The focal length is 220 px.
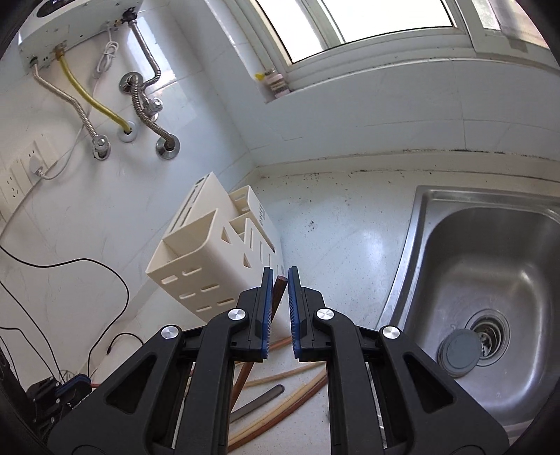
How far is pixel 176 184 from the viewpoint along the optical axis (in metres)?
0.496

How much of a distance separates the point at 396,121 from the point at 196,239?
1.317 feet

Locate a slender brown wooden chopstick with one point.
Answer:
(279,290)

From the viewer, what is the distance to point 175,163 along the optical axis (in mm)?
486

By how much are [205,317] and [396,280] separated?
22.2cm

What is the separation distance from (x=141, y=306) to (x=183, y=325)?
0.646ft

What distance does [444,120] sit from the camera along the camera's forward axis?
27.5cm

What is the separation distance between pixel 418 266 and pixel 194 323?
0.358 meters

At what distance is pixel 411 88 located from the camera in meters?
0.276

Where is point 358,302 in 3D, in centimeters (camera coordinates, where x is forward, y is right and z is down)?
(23.6, 9.7, 9.8)

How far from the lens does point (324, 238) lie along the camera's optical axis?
351 millimetres

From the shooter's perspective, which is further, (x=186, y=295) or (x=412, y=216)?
(x=412, y=216)

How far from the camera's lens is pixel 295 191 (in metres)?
0.518

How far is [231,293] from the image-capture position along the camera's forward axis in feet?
0.584

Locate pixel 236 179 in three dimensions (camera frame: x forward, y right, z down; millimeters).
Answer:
(630, -126, -125)

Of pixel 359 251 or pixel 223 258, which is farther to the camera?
pixel 359 251

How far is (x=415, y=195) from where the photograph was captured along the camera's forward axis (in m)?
0.314

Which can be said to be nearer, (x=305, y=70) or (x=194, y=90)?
(x=305, y=70)
